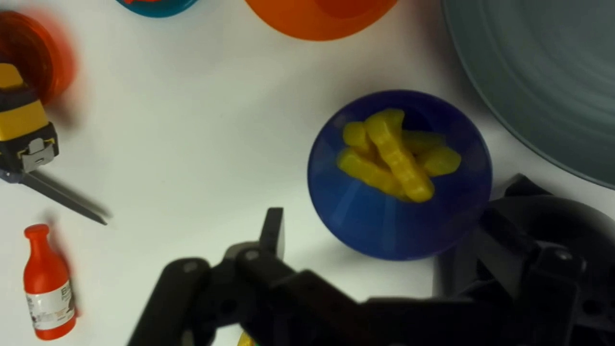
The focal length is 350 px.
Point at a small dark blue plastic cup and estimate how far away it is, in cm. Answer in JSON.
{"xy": [394, 229], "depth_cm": 15.9}
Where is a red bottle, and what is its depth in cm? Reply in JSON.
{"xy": [45, 273], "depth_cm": 30.7}
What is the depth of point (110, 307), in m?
0.340
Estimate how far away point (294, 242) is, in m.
0.268
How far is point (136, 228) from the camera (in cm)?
29.9
